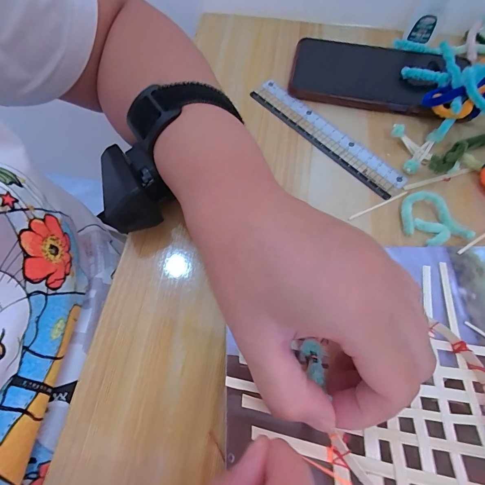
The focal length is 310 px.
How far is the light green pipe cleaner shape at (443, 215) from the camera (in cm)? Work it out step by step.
Endpoints: (403, 232), (474, 232)
True size ≈ 5.2 cm
Size in the image = 474 − 403 = 71 px
Distance from the camera = focal length × true size / size in the image = 310 × 5.2 / 71 = 22.7 cm
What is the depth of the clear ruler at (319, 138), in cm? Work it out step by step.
Endpoints: (260, 85), (398, 191)
True size ≈ 15.2 cm
Size in the image = √((398 − 260)² + (191 − 85)²) = 174 px
Distance from the camera = focal length × true size / size in the image = 310 × 15.2 / 174 = 27.1 cm
